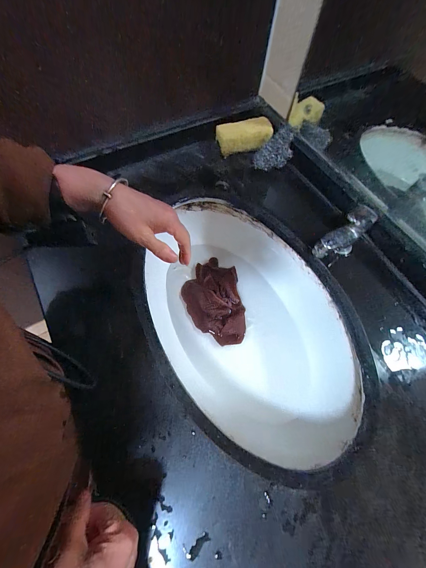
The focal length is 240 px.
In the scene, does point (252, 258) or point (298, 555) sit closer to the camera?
point (298, 555)

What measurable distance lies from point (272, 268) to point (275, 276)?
20mm

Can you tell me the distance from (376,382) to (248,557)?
0.280 metres

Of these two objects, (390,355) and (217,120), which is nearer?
(390,355)

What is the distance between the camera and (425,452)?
319 millimetres

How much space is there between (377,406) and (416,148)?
0.694m

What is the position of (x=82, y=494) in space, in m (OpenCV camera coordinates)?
(-0.136, 0.219, 0.247)

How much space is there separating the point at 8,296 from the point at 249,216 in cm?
43.0

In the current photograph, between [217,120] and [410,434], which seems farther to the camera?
[217,120]

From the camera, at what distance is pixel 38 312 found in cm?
31.5

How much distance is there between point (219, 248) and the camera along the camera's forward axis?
1.941 ft

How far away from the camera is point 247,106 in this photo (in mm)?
575

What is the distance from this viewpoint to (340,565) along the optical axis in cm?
26.8

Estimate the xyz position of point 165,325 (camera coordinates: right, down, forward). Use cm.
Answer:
(-10.0, 8.8, 49.9)

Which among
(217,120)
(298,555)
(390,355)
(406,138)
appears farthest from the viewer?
(406,138)

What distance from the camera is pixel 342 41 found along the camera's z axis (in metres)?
0.460

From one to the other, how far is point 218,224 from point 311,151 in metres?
0.241

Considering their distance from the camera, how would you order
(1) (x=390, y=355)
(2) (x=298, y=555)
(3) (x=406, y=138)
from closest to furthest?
(2) (x=298, y=555), (1) (x=390, y=355), (3) (x=406, y=138)

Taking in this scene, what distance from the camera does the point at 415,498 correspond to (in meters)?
0.297

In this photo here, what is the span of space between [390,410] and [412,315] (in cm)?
16.1

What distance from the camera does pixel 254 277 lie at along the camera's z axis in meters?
0.564

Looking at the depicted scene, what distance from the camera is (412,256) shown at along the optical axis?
1.344 feet

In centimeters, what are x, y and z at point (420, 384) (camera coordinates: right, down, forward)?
(31.3, 15.2, 35.9)
